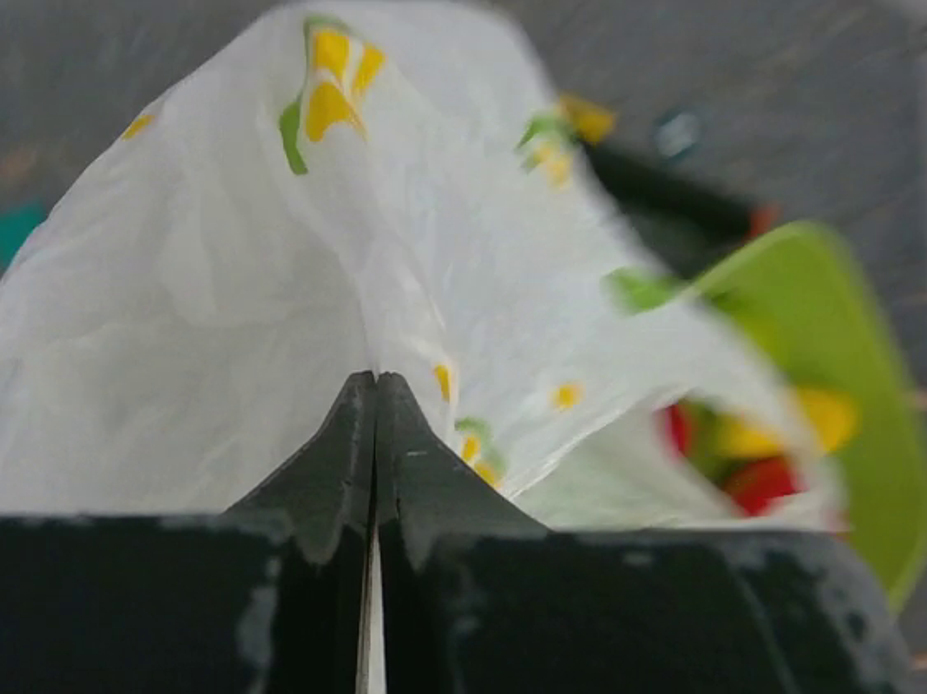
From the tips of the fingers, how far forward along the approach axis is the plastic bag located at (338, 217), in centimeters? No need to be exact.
6 cm

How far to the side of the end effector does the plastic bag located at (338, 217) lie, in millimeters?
11 mm to the left

